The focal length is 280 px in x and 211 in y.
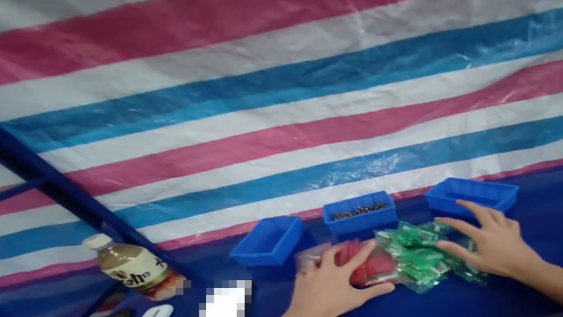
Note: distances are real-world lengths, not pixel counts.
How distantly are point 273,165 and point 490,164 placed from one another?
49.1 cm

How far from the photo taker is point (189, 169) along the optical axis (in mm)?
675

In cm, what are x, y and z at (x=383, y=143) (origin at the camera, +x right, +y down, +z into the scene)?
(22.4, -5.1, 61.4)

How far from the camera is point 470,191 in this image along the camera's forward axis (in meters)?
0.487

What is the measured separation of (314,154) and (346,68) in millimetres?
230

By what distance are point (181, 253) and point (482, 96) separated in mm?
854

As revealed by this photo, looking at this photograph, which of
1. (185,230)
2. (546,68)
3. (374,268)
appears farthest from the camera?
(185,230)

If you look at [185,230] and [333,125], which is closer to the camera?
[333,125]

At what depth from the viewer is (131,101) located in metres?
0.633

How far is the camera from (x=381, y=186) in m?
0.619

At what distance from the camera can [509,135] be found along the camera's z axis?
0.514m

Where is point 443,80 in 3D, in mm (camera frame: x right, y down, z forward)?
(286, -185, 488)

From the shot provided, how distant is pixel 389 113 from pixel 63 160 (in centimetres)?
63.0

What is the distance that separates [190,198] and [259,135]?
257 millimetres

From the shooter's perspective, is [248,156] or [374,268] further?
[248,156]

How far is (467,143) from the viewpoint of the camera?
0.543 metres

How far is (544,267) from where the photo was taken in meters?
0.232

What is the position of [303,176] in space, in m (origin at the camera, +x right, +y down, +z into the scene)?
(0.053, 0.054, 0.687)

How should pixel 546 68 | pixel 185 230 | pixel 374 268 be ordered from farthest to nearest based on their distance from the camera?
pixel 185 230
pixel 546 68
pixel 374 268

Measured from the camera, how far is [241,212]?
72.0 centimetres

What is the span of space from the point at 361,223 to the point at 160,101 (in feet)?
1.539

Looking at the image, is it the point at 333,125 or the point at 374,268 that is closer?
the point at 374,268

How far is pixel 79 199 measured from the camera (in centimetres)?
69.4
